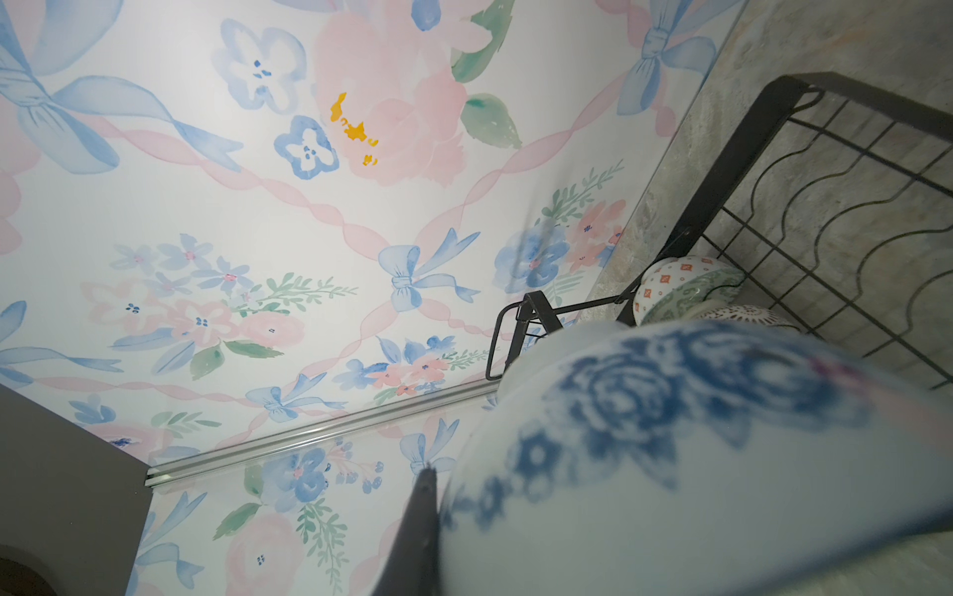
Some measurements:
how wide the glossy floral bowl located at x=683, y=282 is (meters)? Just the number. 0.052
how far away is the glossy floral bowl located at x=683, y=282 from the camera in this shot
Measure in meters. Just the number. 0.340
